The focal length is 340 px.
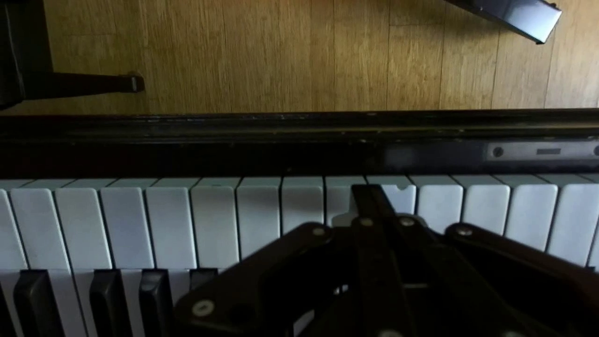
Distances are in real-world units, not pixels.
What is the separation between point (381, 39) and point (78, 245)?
0.833 meters

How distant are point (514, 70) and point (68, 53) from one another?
3.772 ft

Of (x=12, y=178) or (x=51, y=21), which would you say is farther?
(x=51, y=21)

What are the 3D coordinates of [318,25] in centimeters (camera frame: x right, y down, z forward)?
(4.3, -36.0, 85.7)

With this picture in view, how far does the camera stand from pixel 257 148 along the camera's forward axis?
0.624 feet

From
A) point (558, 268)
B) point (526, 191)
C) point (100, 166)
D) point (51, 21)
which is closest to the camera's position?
point (558, 268)

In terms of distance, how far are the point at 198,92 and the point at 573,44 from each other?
37.72 inches

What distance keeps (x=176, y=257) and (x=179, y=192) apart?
0.126 feet

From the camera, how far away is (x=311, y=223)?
12.1 cm

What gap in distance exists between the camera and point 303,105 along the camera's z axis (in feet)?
2.977

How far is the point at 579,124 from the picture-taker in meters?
0.198

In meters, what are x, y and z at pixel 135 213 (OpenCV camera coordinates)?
(-0.087, 0.023, 0.181)

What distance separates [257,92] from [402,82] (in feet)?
1.243

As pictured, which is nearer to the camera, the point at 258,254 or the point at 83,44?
the point at 258,254

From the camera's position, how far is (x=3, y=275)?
19.3 centimetres

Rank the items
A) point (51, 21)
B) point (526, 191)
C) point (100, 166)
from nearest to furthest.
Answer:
1. point (526, 191)
2. point (100, 166)
3. point (51, 21)

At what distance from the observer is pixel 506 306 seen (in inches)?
3.01

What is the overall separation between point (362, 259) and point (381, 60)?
855 mm

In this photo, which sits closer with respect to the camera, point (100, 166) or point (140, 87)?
point (100, 166)

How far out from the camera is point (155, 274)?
0.618 feet

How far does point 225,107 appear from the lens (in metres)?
0.916

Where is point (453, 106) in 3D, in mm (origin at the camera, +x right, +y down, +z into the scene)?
(397, -167, 899)

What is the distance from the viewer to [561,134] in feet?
0.621
